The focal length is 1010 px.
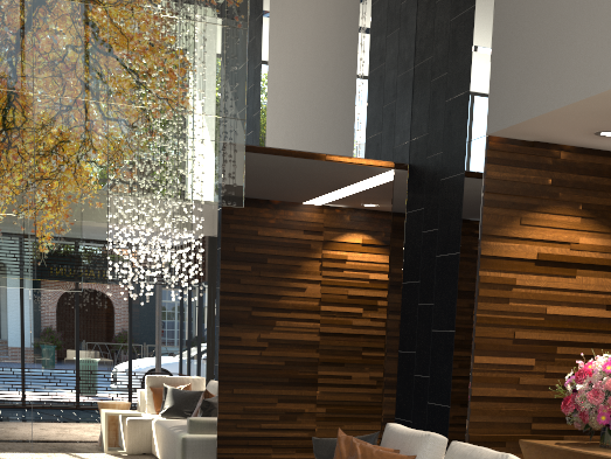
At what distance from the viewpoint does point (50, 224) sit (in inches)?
271

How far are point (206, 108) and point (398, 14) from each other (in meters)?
2.20

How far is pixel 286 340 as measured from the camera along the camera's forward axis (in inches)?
443

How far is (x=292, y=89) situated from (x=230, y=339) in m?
3.51

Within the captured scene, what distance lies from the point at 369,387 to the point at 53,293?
4735mm

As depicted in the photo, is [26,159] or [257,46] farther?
[257,46]

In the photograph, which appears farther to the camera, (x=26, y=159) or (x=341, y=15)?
(x=341, y=15)

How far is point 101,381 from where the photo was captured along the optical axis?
25.5 feet

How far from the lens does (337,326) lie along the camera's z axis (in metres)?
11.4

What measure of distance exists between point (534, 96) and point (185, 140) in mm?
2281

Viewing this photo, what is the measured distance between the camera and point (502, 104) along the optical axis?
7.18m

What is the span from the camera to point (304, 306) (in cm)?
1135

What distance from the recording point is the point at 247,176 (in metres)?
9.86

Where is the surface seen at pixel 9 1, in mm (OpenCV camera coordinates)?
(-1785, -1304, 6946)

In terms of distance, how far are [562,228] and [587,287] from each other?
47 cm

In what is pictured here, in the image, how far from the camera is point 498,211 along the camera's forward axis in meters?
7.34

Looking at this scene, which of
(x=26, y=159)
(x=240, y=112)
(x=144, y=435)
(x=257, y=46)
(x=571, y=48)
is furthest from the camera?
(x=257, y=46)

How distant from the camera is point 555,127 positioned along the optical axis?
7.00 m

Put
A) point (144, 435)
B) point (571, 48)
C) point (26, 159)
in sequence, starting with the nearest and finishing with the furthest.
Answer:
point (571, 48), point (26, 159), point (144, 435)

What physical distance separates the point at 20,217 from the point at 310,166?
9.68 ft

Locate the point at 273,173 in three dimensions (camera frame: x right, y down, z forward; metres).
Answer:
(-0.27, -0.46, 9.56)

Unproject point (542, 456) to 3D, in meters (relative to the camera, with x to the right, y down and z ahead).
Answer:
(1.67, 1.54, 6.94)
